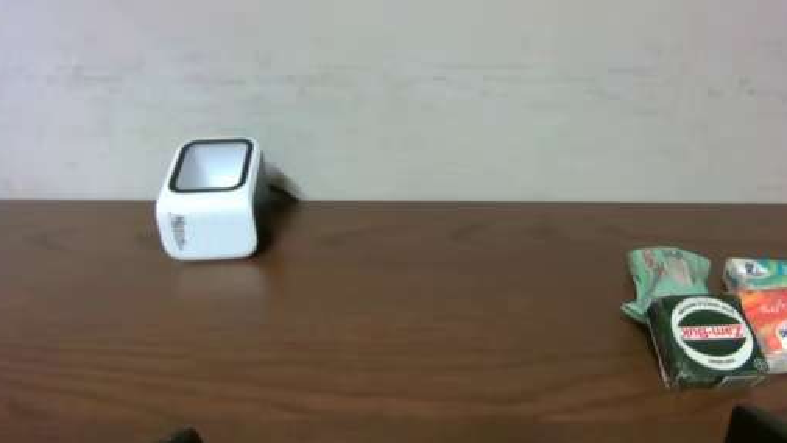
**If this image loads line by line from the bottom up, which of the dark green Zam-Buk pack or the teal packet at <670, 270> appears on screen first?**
the dark green Zam-Buk pack

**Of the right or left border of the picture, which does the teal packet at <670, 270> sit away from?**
left

